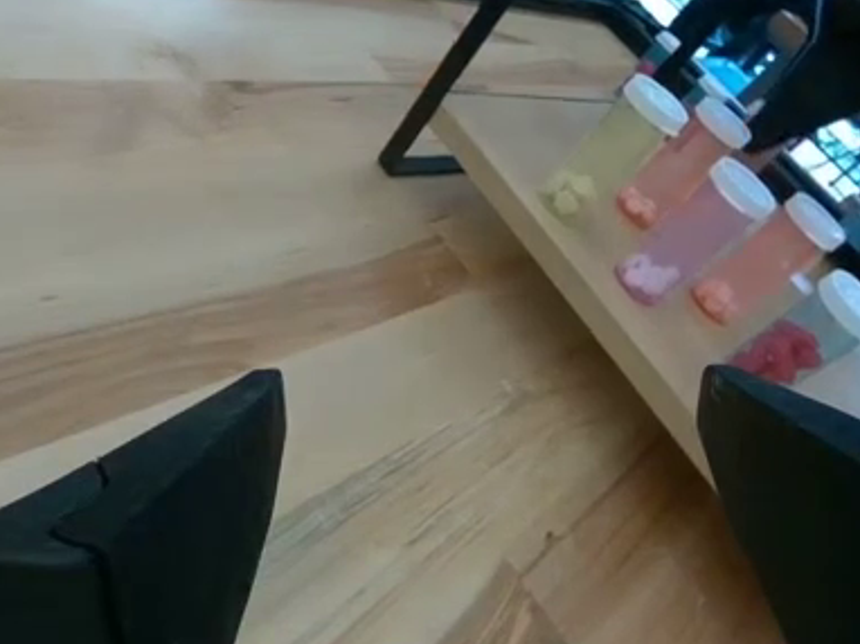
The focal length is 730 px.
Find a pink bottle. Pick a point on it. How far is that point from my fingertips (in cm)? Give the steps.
Where the fingertips would meet: at (493, 402), depth ≈ 11.0 cm
Pink bottle: at (730, 201), depth ≈ 26.4 cm
Forward = object depth - fingertip depth = 26.4 - 11.0 = 15.4 cm
Right of the fingertips ≈ 10.0 cm
Down from the fingertips ≈ -4.6 cm
Straight-line distance = √(forward² + right² + down²) = √(15.4² + 10.0² + (-4.6)²) = 18.9 cm
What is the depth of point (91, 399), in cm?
19.1
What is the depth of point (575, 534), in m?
0.25
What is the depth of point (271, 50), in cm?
34.6
